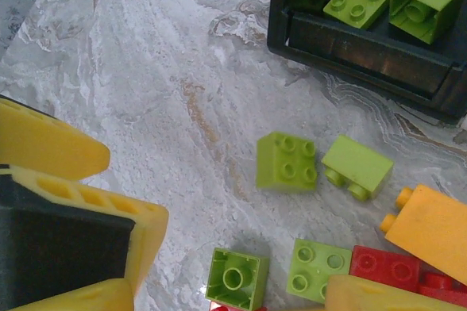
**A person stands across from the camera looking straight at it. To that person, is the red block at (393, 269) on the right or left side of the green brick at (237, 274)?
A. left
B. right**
A.

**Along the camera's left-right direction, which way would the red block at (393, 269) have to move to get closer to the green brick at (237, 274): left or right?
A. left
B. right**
A.

